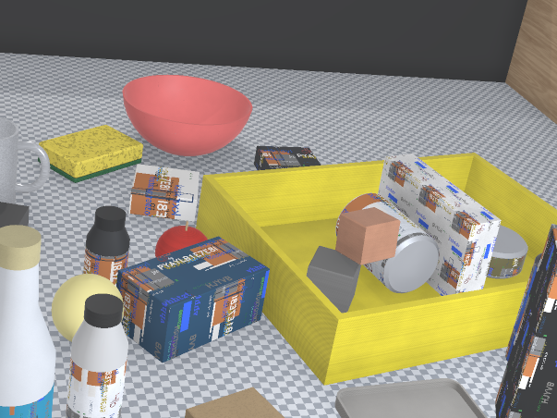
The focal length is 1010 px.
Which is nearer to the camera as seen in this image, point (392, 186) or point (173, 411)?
point (173, 411)

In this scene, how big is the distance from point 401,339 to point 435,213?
0.656ft

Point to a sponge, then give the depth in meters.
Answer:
[91,153], 1.268 meters

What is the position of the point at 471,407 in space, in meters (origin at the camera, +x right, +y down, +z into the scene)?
(0.183, 0.188, 0.959)

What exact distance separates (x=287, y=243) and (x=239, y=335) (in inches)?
8.02

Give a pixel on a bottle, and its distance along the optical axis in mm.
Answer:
(98,365), 804 mm

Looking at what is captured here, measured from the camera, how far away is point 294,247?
1.19 meters

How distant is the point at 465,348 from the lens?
103.9 cm

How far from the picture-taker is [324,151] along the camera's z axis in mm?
1462

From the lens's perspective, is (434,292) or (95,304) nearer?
(95,304)

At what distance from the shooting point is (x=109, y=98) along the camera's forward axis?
1508 mm

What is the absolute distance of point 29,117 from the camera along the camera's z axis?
55.08 inches

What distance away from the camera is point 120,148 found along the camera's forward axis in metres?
1.29

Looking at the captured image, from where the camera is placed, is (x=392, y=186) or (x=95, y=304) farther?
(x=392, y=186)

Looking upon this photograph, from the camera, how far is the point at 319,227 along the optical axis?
1.24 meters

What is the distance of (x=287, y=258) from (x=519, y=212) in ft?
1.29

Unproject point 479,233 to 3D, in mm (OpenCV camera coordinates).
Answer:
(217, 26, 1089)

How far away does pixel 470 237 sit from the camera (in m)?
1.08

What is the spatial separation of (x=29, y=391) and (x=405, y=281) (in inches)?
20.82
